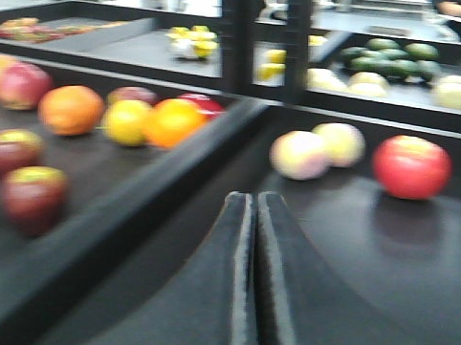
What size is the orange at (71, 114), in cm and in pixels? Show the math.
Physical span ≈ 9.1 cm
Edge pixels: (71, 85), (71, 135)
Span in pixels = 135 - 85 = 50 px
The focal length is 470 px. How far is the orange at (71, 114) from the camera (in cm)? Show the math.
Distance = focal length · physical span / span in pixels = 470 · 9.1 / 50 = 85.5 cm
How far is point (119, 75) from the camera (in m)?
1.016
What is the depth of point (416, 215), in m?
0.677
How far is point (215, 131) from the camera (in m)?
0.755
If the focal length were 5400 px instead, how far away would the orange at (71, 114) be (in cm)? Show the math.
Distance = focal length · physical span / span in pixels = 5400 · 9.1 / 50 = 982.8 cm
